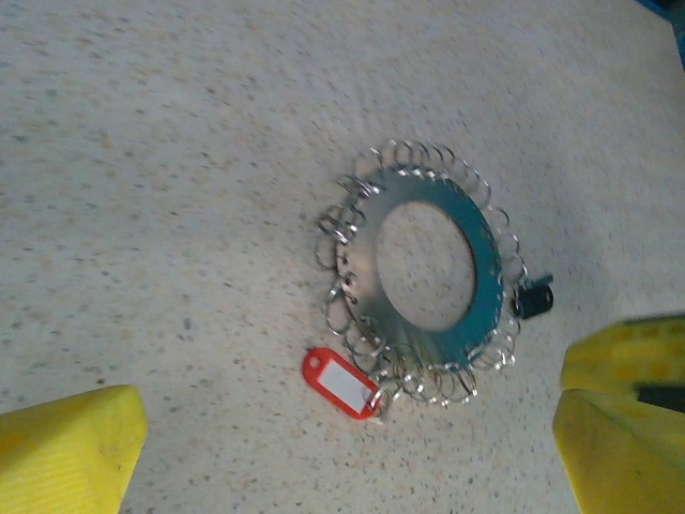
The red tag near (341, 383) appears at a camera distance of 22.3 centimetres.
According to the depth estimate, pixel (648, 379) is 17.4 centimetres from the camera.
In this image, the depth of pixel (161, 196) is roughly 20.0 centimetres.
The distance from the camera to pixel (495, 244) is 30.9 centimetres.
